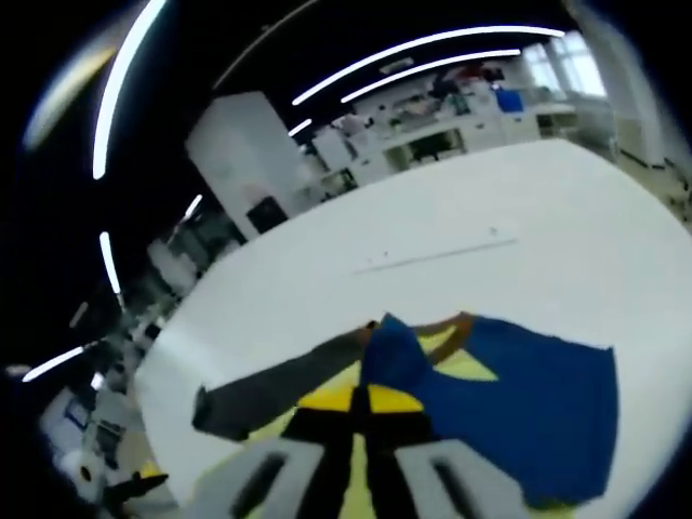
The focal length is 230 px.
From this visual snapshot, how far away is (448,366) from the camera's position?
0.681 ft

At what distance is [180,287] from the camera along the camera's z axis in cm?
392.1

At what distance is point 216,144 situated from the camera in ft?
6.780

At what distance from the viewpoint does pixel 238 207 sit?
2.596m

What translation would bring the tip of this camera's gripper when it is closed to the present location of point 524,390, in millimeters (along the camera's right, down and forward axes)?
(137, 43, 13)

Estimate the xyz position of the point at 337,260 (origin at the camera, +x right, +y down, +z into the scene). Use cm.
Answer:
(-4.1, -4.3, 52.1)

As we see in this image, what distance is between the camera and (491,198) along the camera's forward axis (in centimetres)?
40.5

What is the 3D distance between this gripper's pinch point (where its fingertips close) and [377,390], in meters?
0.029

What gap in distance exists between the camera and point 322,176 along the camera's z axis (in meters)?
2.312

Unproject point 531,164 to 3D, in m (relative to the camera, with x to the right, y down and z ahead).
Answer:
(0.489, -0.318, 0.431)

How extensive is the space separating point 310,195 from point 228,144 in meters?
1.317

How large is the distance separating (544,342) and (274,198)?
8.882ft

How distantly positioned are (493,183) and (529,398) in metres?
0.502

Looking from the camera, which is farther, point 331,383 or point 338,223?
point 338,223

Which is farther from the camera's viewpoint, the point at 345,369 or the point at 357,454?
the point at 345,369

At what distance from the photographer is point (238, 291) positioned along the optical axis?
73.1cm

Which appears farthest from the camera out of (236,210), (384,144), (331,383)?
(236,210)

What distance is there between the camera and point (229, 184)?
240.1 centimetres

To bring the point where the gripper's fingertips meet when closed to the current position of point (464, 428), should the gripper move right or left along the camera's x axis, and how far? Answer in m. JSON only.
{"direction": "right", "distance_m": 0.080}

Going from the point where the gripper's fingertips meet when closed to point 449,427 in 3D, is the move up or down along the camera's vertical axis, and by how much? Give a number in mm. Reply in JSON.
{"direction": "down", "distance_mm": 70}

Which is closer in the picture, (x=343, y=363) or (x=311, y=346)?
(x=343, y=363)

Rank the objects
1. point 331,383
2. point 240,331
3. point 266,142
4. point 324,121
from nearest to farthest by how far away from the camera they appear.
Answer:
point 331,383 < point 240,331 < point 266,142 < point 324,121

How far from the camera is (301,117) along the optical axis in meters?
4.451

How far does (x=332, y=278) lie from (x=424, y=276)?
20.3 cm

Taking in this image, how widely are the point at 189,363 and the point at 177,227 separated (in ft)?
16.684

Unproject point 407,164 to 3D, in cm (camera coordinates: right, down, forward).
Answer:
(64.7, -144.1, 256.6)

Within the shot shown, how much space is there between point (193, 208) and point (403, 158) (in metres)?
4.429
